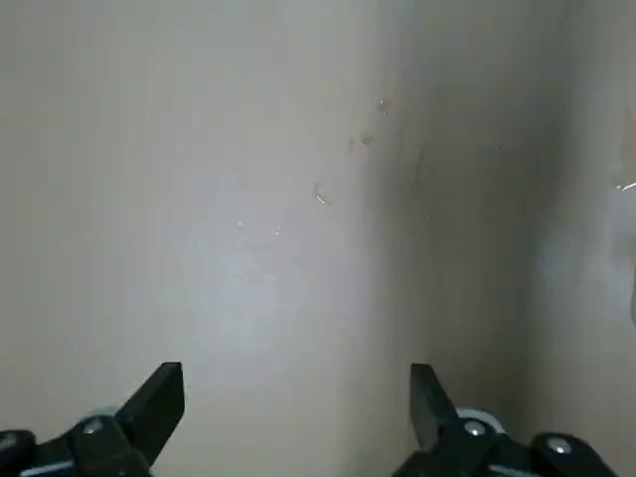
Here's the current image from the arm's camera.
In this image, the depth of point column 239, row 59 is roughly 54 cm.
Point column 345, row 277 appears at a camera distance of 59 cm.
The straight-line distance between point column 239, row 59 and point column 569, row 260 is 57 cm.
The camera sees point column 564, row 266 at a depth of 58 cm.
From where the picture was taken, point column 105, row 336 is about 61 cm away.
